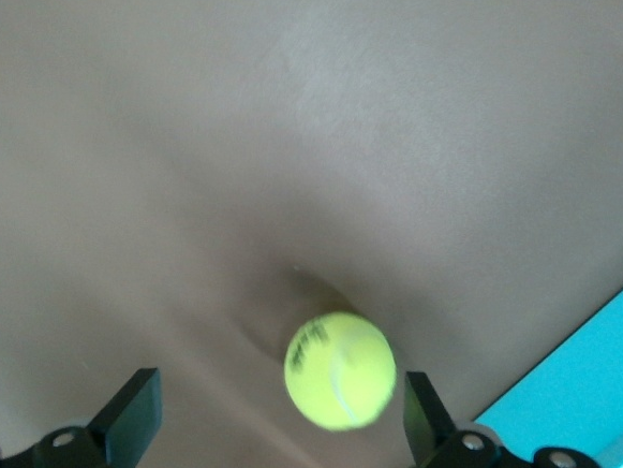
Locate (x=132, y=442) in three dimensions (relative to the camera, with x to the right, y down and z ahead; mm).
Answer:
(-55, 64, 127)

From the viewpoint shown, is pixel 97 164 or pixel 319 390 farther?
pixel 97 164

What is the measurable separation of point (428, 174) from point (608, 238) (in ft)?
0.409

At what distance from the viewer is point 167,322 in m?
0.291

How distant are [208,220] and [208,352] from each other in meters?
0.094

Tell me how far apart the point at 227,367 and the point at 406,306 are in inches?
5.23

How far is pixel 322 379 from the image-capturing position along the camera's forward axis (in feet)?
0.749

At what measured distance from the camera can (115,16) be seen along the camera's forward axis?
0.836ft

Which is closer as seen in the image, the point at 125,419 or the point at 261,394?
the point at 125,419

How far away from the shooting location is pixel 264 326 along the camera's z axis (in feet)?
0.944

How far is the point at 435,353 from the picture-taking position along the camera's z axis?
0.285 meters

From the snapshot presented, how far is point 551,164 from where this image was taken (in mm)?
258

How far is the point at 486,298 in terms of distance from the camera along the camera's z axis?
276mm

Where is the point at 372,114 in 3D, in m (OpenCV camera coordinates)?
(0.038, -0.075, 0.258)

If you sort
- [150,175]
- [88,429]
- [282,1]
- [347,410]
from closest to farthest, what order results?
1. [88,429]
2. [347,410]
3. [282,1]
4. [150,175]

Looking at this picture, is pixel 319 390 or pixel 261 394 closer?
pixel 319 390

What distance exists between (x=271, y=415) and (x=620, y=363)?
221 mm

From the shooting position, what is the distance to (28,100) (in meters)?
0.267

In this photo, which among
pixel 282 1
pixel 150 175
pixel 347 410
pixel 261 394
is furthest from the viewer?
pixel 261 394

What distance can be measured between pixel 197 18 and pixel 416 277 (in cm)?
21.5

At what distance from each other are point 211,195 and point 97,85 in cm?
10.1

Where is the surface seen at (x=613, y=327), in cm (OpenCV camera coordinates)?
(18.5, 5.7, 25.1)

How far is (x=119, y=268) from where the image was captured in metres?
0.285
